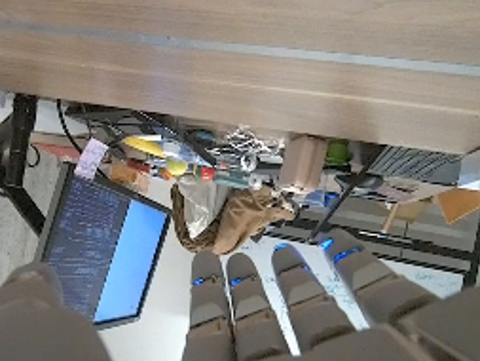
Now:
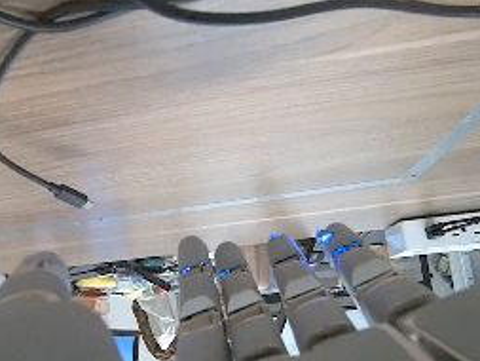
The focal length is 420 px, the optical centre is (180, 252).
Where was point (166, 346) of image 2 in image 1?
[194, 235]
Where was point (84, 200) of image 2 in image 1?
out of view
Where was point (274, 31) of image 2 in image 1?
out of view
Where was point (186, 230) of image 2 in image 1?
[252, 87]
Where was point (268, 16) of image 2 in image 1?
out of view
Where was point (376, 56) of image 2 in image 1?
out of view
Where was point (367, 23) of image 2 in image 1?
out of view
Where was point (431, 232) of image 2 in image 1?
out of view
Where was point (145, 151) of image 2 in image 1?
out of view
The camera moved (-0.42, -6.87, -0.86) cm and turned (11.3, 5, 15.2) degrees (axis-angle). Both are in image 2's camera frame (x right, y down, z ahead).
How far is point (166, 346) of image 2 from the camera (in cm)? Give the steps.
Same point in image 1: (194, 235)
Lens distortion: small, but non-square pixels can throw off triangulation
Depth by eye ≈ 155.9 cm
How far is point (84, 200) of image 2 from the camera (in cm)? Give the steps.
Same point in image 1: out of view, so can't triangulate
Depth by eye ≈ 29.7 cm
